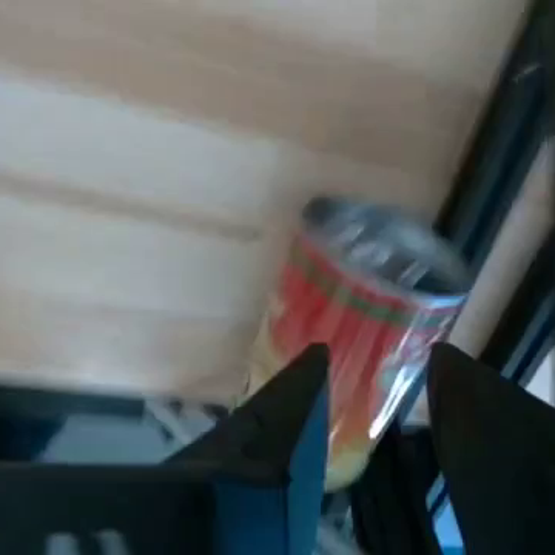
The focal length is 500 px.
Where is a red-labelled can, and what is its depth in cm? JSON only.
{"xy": [364, 333], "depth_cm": 17.8}
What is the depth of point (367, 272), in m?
0.173
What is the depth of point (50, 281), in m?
0.218
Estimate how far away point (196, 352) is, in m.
0.250
